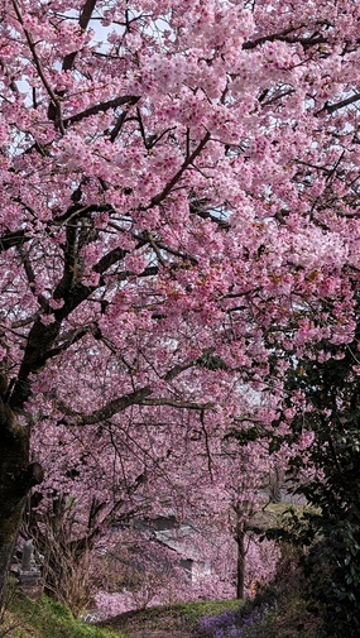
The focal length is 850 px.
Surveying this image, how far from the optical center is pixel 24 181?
636cm

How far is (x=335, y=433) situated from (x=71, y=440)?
6770 millimetres

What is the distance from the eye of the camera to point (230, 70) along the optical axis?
3965 millimetres

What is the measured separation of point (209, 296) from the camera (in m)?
5.73

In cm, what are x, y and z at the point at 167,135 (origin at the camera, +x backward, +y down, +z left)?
(-576, -123, 9)

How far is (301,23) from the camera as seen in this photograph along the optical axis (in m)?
7.35

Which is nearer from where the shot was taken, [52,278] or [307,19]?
[307,19]

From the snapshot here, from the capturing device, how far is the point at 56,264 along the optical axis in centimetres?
938

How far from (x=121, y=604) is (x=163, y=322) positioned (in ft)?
63.4

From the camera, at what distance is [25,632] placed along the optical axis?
29.5ft

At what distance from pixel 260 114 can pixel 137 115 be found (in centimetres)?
125

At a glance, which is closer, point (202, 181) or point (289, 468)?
point (202, 181)

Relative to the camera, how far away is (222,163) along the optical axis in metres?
4.98

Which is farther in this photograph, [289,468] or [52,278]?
[52,278]

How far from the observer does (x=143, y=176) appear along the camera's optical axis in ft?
17.3

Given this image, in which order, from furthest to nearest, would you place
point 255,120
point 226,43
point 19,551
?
1. point 19,551
2. point 255,120
3. point 226,43

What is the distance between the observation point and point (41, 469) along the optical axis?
25.3 feet

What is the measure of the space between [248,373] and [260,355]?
0.23 meters

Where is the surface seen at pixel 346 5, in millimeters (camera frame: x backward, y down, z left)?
(-7224, -2576, -1367)

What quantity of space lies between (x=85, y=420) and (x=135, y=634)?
39.6ft

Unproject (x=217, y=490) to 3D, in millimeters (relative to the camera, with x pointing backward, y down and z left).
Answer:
(-17678, 3612, -792)

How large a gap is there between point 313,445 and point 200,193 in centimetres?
316

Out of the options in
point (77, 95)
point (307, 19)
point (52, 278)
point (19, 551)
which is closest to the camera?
point (77, 95)
